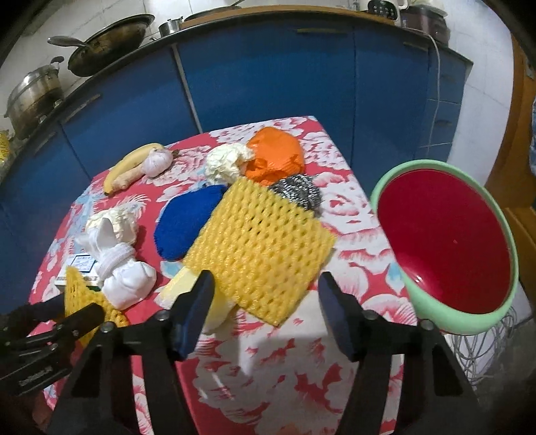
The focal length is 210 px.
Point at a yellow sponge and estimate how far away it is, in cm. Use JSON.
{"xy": [263, 248], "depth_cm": 13.6}
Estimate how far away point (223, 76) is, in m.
0.395
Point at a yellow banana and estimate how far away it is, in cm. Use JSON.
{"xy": [134, 157], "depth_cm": 32.0}
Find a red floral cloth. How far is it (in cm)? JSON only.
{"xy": [254, 376], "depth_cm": 10.4}
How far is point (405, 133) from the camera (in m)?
0.628
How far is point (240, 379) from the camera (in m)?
0.103
